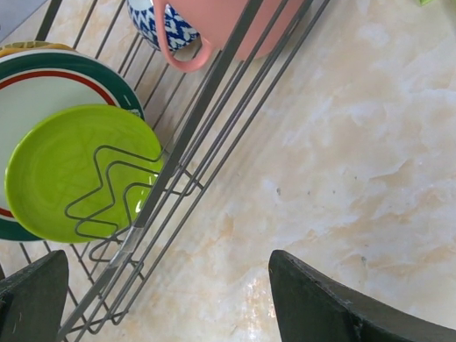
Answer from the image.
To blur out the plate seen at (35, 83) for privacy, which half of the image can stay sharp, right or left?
right

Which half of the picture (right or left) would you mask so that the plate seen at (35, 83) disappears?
left

